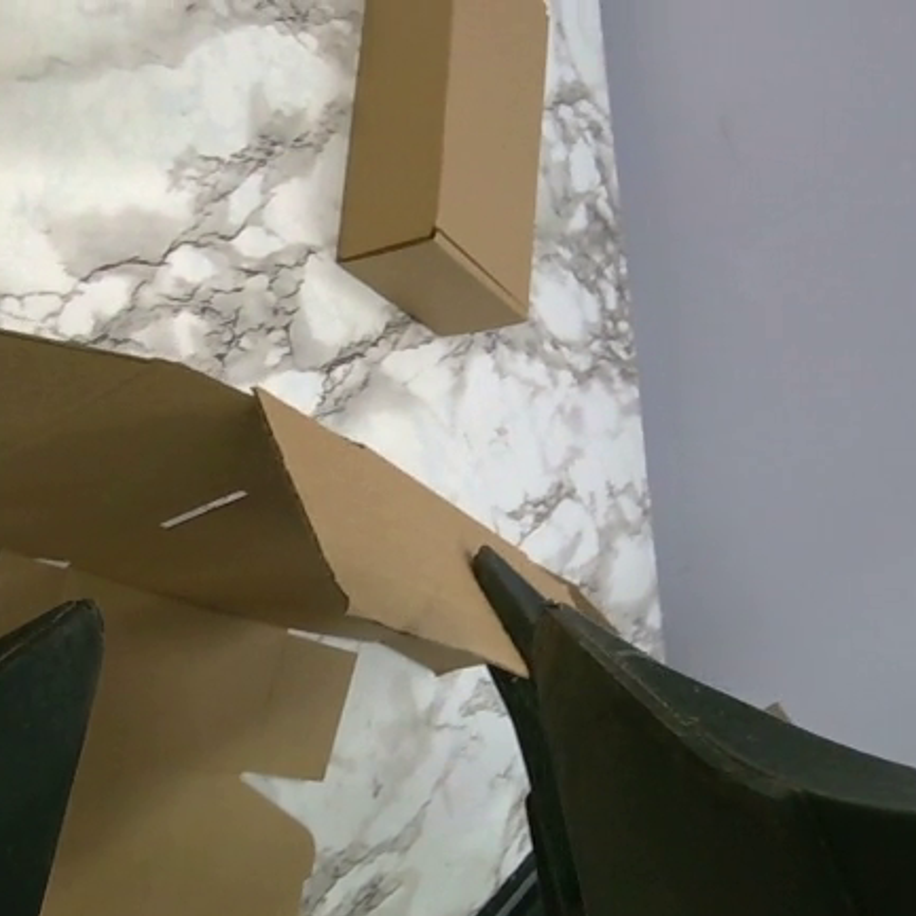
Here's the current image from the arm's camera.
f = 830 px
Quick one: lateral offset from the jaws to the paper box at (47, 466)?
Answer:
left by 5.9 cm
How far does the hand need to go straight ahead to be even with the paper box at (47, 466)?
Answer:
roughly 4.2 cm
